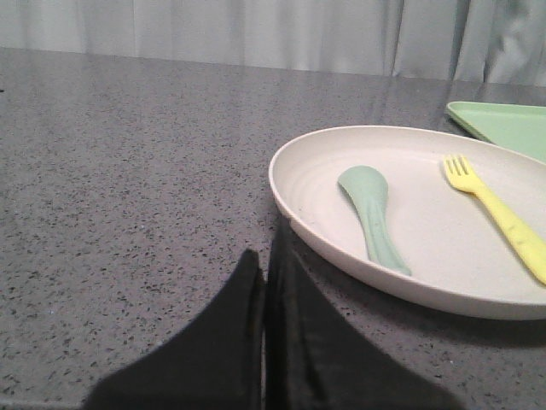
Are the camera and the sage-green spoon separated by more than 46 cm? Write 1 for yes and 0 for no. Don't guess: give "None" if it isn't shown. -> 0
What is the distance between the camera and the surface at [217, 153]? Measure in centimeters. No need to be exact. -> 38
